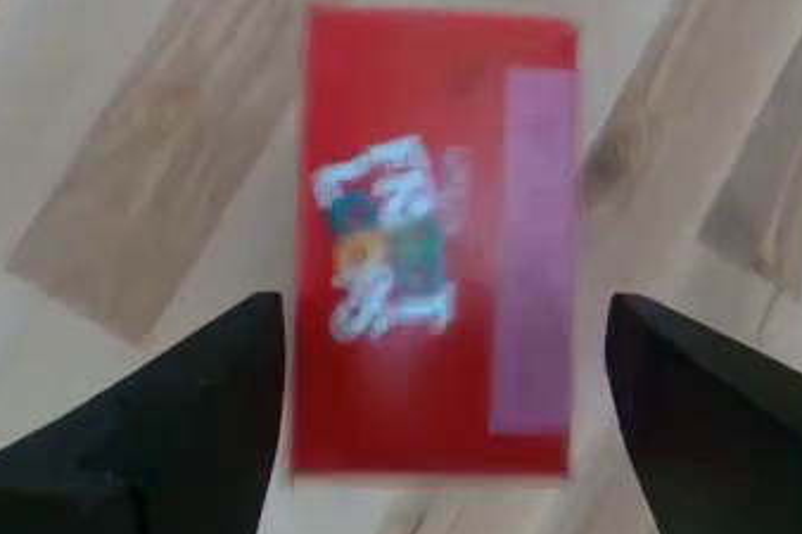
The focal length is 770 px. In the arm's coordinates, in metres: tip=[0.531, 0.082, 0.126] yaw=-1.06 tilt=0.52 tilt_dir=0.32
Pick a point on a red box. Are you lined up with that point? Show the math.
Red box: at (437, 243)
Going straight down, the gripper lands at: (443, 329)
Gap right in the picture ≈ -0.001 m
Gap up in the picture ≈ 0.013 m
Picture right, in the arm's axes = (cos(yaw), sin(yaw)) = (cos(-1.06), sin(-1.06)) = (0.489, -0.872)
Picture up, in the arm's axes = (-sin(yaw), cos(yaw)) = (0.872, 0.489)
Move = gap right × picture right + gap up × picture up = -0.001 × (0.489, -0.872) + 0.013 × (0.872, 0.489) = (0.011, 0.007) m
New position = tip + move = (0.531, 0.082) + (0.011, 0.007) = (0.542, 0.089) m
Distance to move = √(0.011² + 0.007²) = 0.013 m
Lined up (within 0.02 m)? 0.013 < 0.02, so yes
